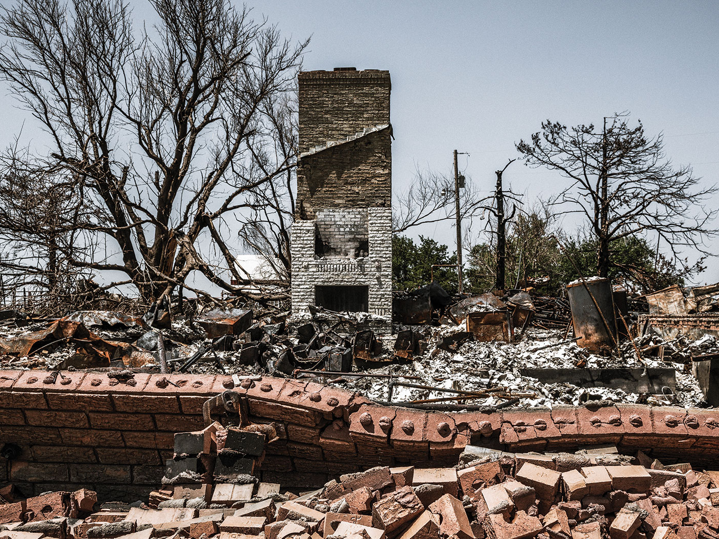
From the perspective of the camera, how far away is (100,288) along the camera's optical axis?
42.6 ft

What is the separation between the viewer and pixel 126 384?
459 centimetres

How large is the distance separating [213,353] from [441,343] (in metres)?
4.42

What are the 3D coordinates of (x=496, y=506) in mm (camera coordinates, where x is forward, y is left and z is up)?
(3336, -802, -1385)

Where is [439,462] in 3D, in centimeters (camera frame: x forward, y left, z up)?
(424, -59, -142)

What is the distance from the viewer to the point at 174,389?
177 inches

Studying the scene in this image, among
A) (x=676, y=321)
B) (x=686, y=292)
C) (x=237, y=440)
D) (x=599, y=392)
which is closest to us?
(x=237, y=440)

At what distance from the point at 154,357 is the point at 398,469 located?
612 cm

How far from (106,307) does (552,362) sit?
32.6 feet

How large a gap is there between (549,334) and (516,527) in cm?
919

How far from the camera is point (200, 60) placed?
62.3ft

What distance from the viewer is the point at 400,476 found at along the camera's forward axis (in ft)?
12.3

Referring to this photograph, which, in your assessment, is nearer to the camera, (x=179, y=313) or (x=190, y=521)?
(x=190, y=521)

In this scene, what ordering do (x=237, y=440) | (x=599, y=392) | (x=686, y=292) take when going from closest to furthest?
(x=237, y=440), (x=599, y=392), (x=686, y=292)

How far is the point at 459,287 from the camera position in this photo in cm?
2026

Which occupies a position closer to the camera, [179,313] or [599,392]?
[599,392]

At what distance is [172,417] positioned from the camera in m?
4.56

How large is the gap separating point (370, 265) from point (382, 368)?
433cm

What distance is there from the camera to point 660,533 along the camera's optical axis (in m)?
3.15

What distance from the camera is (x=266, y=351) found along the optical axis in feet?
28.7

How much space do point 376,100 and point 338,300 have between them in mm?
4937

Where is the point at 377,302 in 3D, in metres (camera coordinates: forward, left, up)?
(13.57, -0.43, -0.78)
